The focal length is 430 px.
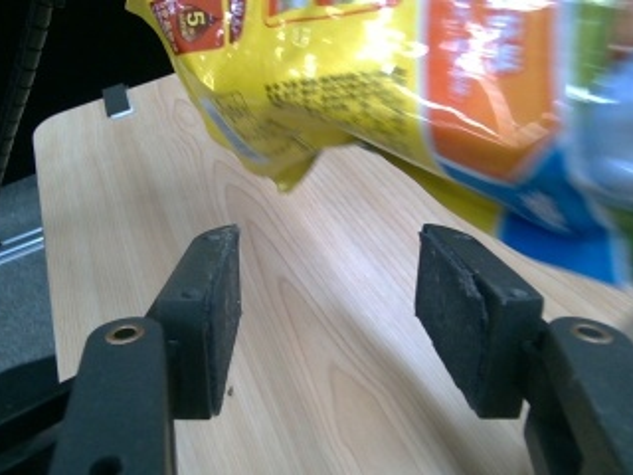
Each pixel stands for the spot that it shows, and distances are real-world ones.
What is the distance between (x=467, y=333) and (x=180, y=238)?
224mm

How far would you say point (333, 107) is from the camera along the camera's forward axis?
115mm

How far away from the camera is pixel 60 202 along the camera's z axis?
302 mm

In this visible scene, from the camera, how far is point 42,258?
1.122 meters

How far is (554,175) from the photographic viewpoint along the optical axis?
0.101m

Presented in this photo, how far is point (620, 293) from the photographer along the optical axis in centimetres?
22.4

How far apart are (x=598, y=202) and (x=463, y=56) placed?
0.046 metres

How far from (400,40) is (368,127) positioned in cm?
2.2

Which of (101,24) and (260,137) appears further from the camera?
(101,24)

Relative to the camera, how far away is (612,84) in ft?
0.302

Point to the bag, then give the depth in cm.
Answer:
(412, 80), 10.7 cm

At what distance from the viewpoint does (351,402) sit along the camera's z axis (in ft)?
0.652

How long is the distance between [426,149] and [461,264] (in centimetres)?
3.8

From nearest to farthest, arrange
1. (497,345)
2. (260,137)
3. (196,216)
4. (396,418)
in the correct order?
1. (497,345)
2. (260,137)
3. (396,418)
4. (196,216)

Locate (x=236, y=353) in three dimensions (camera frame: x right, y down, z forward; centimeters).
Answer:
(-4.1, 5.9, 21.8)

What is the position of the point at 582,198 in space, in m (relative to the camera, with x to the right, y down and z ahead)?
(0.062, -0.009, 0.103)

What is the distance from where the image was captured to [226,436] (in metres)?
0.193

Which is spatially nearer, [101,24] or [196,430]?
[196,430]
